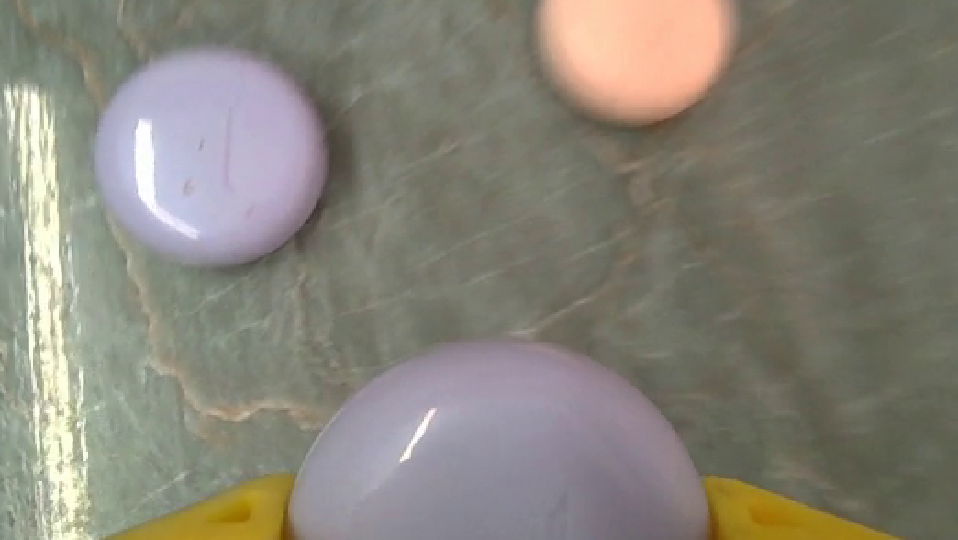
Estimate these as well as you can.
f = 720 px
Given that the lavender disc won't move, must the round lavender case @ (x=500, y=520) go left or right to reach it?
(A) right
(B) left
B

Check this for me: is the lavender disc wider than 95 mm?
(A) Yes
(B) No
B

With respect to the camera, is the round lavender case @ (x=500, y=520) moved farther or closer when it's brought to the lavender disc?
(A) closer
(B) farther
B

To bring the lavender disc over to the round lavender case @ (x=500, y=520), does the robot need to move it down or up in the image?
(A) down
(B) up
A

